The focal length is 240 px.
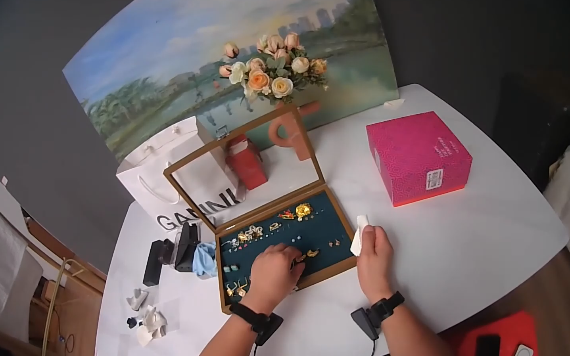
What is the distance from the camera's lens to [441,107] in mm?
780

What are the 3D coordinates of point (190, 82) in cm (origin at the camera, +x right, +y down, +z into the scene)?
(-34.4, -35.9, 80.1)

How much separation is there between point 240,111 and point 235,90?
86 millimetres

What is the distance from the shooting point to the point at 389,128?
616mm

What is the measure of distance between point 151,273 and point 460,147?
3.266ft

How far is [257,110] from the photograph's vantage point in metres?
0.89

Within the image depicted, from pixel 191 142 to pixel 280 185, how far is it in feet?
1.01

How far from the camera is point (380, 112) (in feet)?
2.87

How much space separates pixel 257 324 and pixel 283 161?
0.60 metres

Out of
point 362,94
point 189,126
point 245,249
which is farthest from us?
point 362,94

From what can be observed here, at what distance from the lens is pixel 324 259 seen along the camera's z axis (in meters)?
0.52

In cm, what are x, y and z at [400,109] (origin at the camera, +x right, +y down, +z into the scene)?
(44.8, -28.2, 85.3)

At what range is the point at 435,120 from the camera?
575 millimetres

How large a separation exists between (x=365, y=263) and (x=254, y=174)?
0.51m

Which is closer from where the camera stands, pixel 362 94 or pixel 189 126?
pixel 189 126

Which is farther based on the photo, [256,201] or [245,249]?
[256,201]

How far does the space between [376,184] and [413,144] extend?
0.16m

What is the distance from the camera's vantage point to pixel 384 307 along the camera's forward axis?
1.140 ft

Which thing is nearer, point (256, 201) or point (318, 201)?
point (318, 201)

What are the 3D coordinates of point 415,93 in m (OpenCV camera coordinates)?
(0.557, -0.387, 0.903)

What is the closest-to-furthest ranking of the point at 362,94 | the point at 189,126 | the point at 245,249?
the point at 245,249 < the point at 189,126 < the point at 362,94

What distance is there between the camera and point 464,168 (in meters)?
0.47

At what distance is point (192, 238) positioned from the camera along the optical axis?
71.7 centimetres
